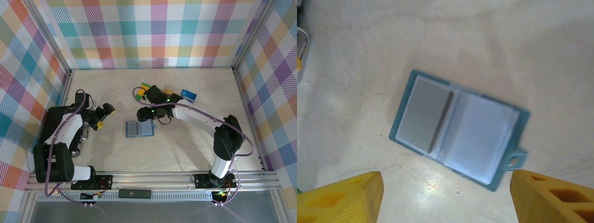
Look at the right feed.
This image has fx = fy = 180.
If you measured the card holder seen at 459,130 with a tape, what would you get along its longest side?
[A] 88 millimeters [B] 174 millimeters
B

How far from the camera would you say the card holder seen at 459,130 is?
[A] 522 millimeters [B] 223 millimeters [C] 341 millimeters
B

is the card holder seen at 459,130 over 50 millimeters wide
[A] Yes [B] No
A

